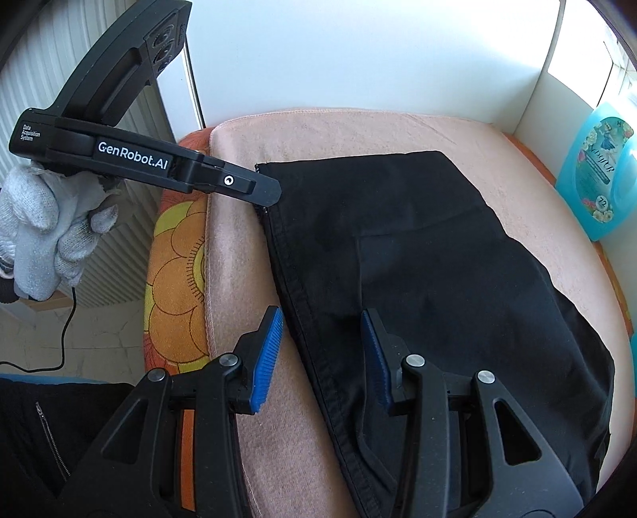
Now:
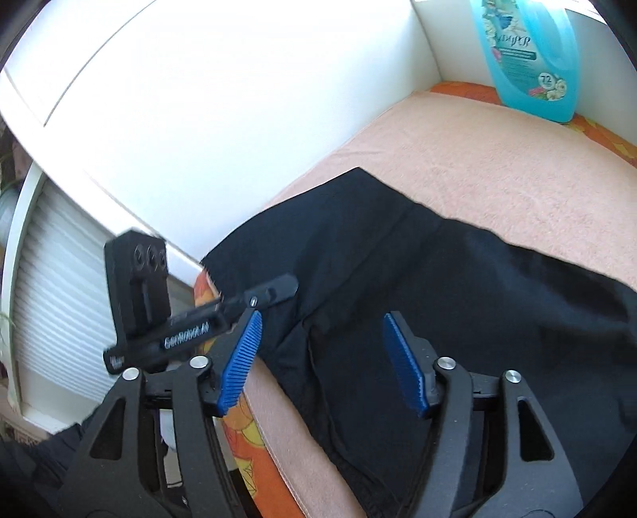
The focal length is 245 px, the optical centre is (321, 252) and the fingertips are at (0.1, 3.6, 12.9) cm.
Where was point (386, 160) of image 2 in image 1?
[460, 153]
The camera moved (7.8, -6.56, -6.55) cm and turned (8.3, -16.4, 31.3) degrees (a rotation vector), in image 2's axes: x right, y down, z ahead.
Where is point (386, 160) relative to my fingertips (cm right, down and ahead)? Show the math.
Same point in image 1: (460, 153)
Lens distortion: too large to triangulate
Estimated depth: about 29.5 cm
Right of the camera: about 8.6 cm
Down from the camera: about -12.0 cm
Offset = (right, down, depth) - fingertips = (8.6, -12.0, 29.5) - (0.1, 3.6, 12.9) = (8.5, -15.6, 16.6) cm
Between the fingers? no
